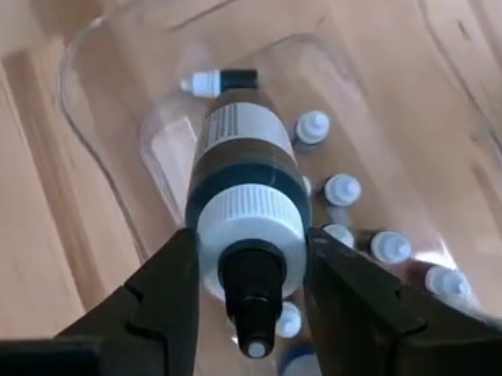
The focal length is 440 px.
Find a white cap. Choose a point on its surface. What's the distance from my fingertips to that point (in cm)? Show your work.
Where the fingertips would meet: at (255, 246), depth ≈ 10.9 cm
White cap: at (390, 245), depth ≈ 23.8 cm
Ahead = object depth - fingertip depth = 23.8 - 10.9 = 12.9 cm
Right of the fingertips ≈ 8.6 cm
Down from the fingertips ≈ 2.2 cm
Straight-line distance = √(ahead² + right² + down²) = √(12.9² + 8.6² + 2.2²) = 15.7 cm
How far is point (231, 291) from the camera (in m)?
0.092
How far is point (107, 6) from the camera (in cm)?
30.2
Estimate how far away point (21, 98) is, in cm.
29.6
